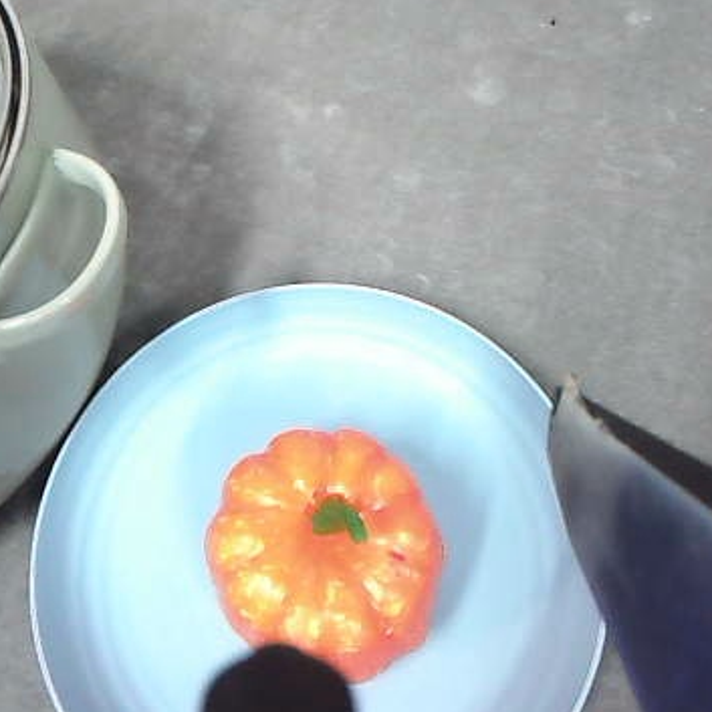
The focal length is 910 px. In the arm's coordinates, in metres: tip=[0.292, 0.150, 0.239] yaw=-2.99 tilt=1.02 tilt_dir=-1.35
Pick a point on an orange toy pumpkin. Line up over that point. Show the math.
Orange toy pumpkin: pixel (323, 563)
Spot straight below the gripper: (325, 687)
Offset right in the image ≈ 0.001 m
Offset up in the image ≈ 0.029 m
Image right, in the arm's axes = (cos(yaw), sin(yaw)) = (cos(-2.99), sin(-2.99)) = (-0.989, -0.151)
Image up, in the arm's axes = (-sin(yaw), cos(yaw)) = (0.151, -0.989)
Move = offset right × image right + offset up × image up = 0.001 × (-0.989, -0.151) + 0.029 × (0.151, -0.989) = (0.003, -0.029) m
Goal = tip + move = (0.292, 0.150) + (0.003, -0.029) = (0.295, 0.121) m
Distance to move = √(0.003² + (-0.029)²) = 0.029 m
Lined up already (within 0.02 m)? 0.029 ≥ 0.02, so no
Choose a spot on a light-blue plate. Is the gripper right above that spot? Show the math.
Light-blue plate: pixel (150, 483)
Spot straight below the gripper: (325, 687)
Offset right in the image ≈ -0.068 m
Offset up in the image ≈ 0.079 m
Image right, in the arm's axes = (cos(yaw), sin(yaw)) = (cos(-2.99), sin(-2.99)) = (-0.989, -0.151)
Image up, in the arm's axes = (-sin(yaw), cos(yaw)) = (0.151, -0.989)
Move = offset right × image right + offset up × image up = -0.068 × (-0.989, -0.151) + 0.079 × (0.151, -0.989) = (0.079, -0.068) m
Goal = tip + move = (0.292, 0.150) + (0.079, -0.068) = (0.371, 0.082) m
Distance to move = √(0.079² + (-0.068)²) = 0.104 m
Lined up (within 0.02 m)? 0.104 ≥ 0.02, so no
